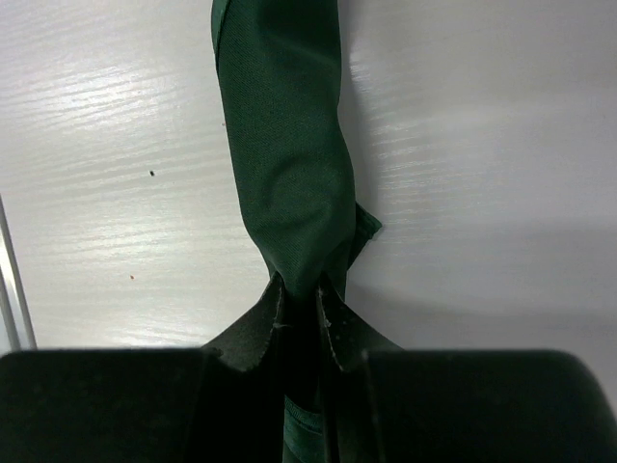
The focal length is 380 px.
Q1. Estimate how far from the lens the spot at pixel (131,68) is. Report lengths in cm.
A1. Roughly 17.1 centimetres.

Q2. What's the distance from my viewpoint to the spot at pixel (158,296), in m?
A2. The camera is 0.192 metres from the spot at pixel (158,296).

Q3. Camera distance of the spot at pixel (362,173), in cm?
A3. About 14.3 centimetres.

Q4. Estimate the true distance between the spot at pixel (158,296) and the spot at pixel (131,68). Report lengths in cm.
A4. Estimated: 11.0 centimetres.

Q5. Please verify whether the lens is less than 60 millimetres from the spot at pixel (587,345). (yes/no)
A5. No

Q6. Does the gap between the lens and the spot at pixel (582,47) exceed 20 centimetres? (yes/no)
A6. No

